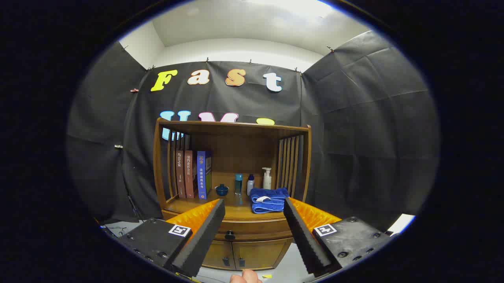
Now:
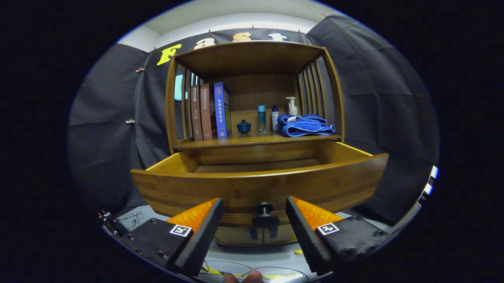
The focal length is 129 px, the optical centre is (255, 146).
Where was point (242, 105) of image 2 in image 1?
[223, 166]
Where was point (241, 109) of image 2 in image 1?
[221, 170]
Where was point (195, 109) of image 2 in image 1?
[180, 173]
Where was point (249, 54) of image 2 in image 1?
[232, 130]
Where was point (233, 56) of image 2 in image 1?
[217, 129]
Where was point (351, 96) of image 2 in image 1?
[331, 155]
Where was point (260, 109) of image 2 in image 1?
[238, 178]
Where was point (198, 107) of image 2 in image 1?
[182, 172]
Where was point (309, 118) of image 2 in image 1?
[276, 197]
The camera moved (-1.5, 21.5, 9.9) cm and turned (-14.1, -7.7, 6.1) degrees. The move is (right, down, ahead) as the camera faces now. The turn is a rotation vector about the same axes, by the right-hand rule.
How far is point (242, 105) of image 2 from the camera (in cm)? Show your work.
Match in image 1: (223, 166)
Lens distortion: too large to triangulate
Depth by eye ≈ 63.9 cm
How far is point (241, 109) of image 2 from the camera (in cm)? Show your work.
Match in image 1: (221, 170)
Lens distortion: too large to triangulate
Depth by eye ≈ 64.4 cm
